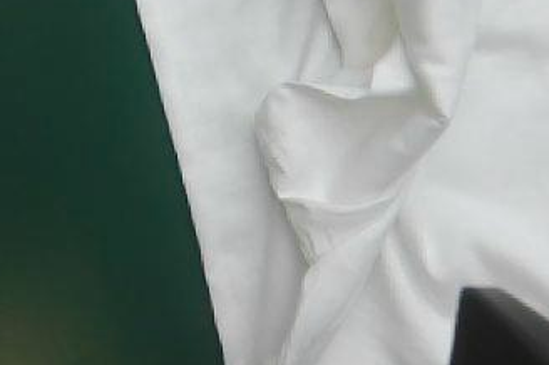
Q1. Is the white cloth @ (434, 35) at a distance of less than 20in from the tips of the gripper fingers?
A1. Yes

